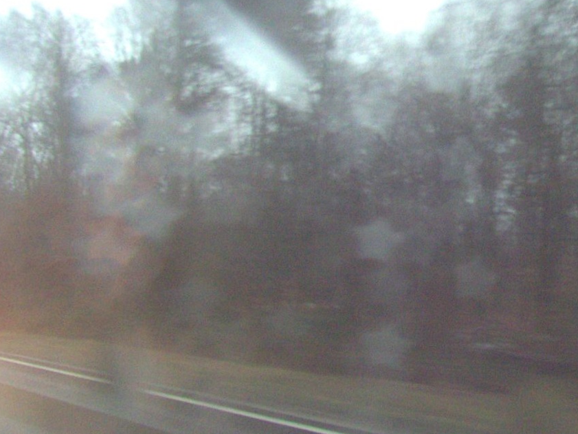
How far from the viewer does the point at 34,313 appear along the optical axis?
27897 millimetres

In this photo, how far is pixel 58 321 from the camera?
26.8m

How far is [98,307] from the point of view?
89.8ft

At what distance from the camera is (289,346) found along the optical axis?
15790 millimetres

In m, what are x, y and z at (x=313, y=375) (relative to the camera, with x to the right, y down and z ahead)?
(0.53, 3.23, 14.40)

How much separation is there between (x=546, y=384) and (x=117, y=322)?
594 inches

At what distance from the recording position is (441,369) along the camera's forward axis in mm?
12336

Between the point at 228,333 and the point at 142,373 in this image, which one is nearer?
the point at 142,373

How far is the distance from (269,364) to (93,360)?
369 cm

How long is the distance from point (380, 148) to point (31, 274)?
50.6 feet

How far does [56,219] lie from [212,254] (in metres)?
17.4

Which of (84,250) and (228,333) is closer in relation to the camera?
(228,333)

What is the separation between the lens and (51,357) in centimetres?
1519

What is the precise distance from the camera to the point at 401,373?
40.6 feet

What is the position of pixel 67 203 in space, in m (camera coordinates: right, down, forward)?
(-10.01, -0.54, 34.77)

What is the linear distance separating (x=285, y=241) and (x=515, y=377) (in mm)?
13127

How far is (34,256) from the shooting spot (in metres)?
32.2

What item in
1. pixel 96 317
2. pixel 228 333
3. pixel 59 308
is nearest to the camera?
pixel 228 333

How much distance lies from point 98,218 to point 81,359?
18749 millimetres

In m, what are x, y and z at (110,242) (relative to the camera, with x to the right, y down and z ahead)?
(-8.31, 1.26, 35.55)

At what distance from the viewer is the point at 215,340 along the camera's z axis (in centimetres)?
1780

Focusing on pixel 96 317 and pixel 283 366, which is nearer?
pixel 283 366

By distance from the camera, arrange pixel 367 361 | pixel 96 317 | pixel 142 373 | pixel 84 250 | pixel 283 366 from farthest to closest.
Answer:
pixel 84 250, pixel 96 317, pixel 283 366, pixel 367 361, pixel 142 373
